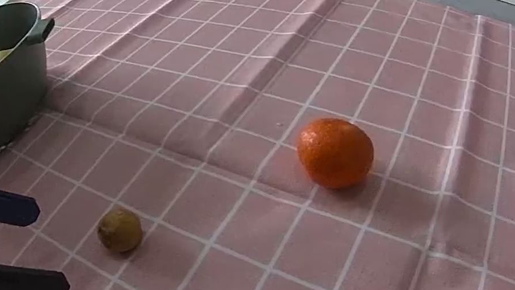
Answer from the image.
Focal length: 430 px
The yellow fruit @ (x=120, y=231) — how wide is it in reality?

2.7cm.

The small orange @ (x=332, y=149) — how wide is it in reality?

4.5cm.

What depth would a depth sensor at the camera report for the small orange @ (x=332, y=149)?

24.0cm.

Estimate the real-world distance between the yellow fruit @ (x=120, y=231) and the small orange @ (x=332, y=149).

13.1cm.

